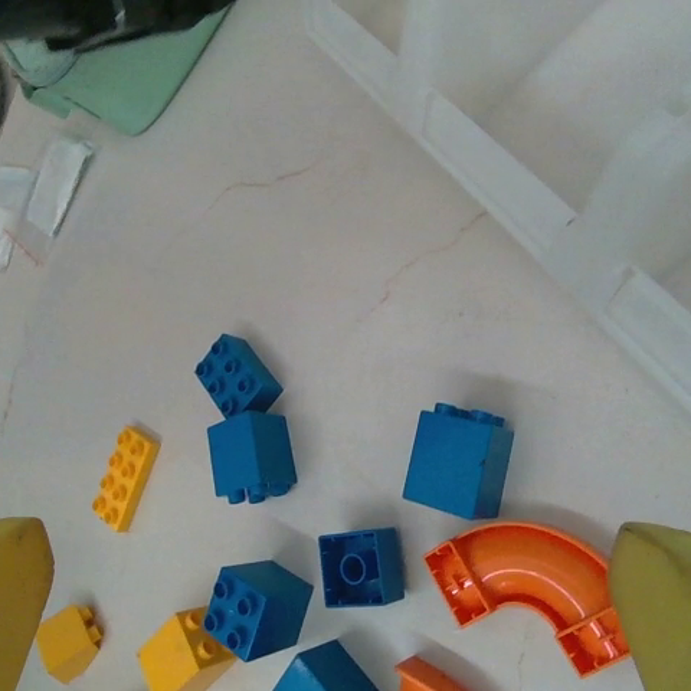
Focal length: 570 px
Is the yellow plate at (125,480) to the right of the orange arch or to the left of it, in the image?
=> left
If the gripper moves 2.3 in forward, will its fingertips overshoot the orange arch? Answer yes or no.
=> no
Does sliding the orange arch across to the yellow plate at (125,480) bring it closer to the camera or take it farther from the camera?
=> farther
